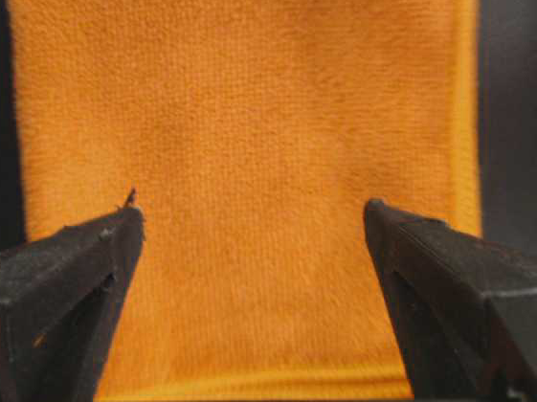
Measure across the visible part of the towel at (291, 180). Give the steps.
True size ≈ 14.2 cm
Endpoints: (24, 185), (478, 178)
Apparent size = √((478 − 24)² + (185 − 178)²) = 454 px
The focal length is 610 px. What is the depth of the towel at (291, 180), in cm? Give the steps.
Distance = focal length × true size / apparent size = 610 × 14.2 / 454 = 19.1 cm
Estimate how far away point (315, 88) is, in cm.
18.4
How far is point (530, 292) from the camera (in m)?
0.088
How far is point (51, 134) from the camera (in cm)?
18.8
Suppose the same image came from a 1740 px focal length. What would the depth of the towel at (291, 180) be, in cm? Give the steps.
Distance = focal length × true size / apparent size = 1740 × 14.2 / 454 = 54.4 cm
